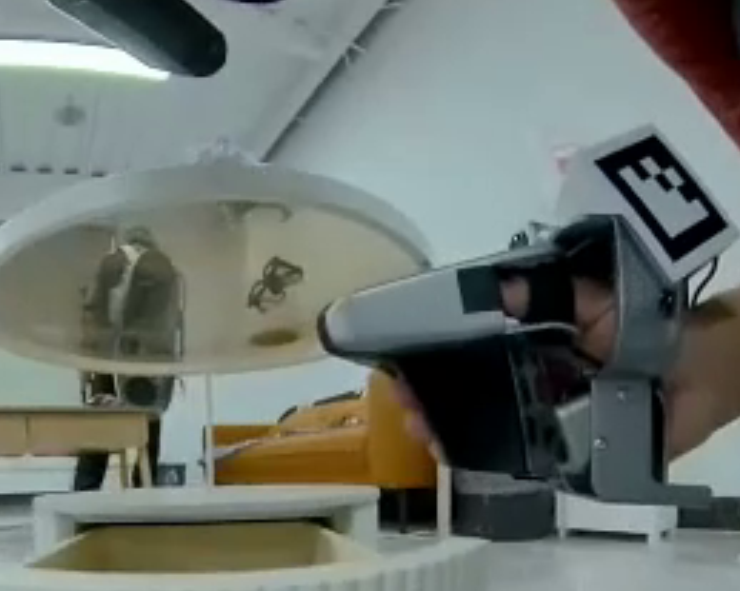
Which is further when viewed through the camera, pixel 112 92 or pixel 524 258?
pixel 112 92

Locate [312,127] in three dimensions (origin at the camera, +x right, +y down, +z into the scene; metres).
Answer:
(-0.332, -1.171, 3.174)

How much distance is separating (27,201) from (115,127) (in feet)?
3.347

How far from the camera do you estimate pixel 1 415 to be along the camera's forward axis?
0.914 meters

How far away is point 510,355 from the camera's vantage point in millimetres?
192

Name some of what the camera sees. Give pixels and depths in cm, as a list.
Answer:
- bench (18, 429): 93.8 cm

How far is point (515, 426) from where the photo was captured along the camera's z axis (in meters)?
0.195

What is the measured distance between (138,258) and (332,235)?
0.174 metres

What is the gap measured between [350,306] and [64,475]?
3.285 m

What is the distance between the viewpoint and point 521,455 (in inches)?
7.64

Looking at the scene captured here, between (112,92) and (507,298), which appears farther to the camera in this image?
(112,92)

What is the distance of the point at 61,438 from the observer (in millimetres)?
1022

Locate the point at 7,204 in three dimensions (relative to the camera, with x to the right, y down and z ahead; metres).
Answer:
(-2.843, -1.027, 2.917)

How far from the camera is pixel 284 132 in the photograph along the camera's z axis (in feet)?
11.423

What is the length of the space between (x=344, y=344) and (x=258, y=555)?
0.236 m

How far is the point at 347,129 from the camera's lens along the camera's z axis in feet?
9.315

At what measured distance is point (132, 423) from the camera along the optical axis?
46.79 inches
